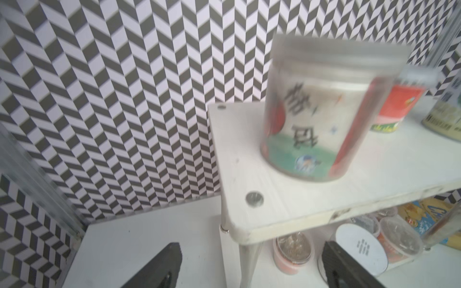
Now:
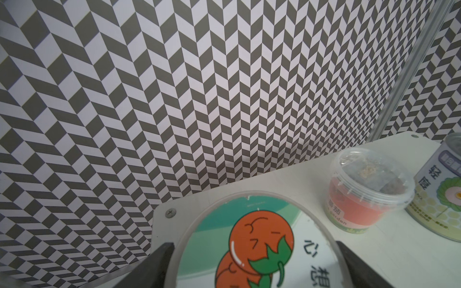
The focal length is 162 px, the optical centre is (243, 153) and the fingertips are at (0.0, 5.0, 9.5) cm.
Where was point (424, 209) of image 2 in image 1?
[444, 119]
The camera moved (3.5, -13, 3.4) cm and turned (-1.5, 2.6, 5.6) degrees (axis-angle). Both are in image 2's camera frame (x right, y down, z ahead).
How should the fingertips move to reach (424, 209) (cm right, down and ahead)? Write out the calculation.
Match in image 1: (444, 119)
Lens distortion: small
Corrected for the turn = (444, 119) rotated by (1.5, -2.6, -5.6) degrees = (423, 98)
Shift in y = 98 - 209 = -111 px
Pixels from centre = 98 - 153 = -55 px
Depth = (focal length * move down - pixels from centre * move ahead) / shift = (162 * (-13) - (-55) * 3.4) / (-111) = (-2106 - (-187)) / (-111) = -1919 / (-111) = 17.3 cm
Right of the camera ~ 19.4 cm
Down from the camera ~ 5.5 cm
Offset = (right, down, depth) - fingertips = (19.4, 5.5, 17.3) - (0.0, 5.0, 9.5) = (19.4, 0.5, 7.8) cm
Between the fingers? no
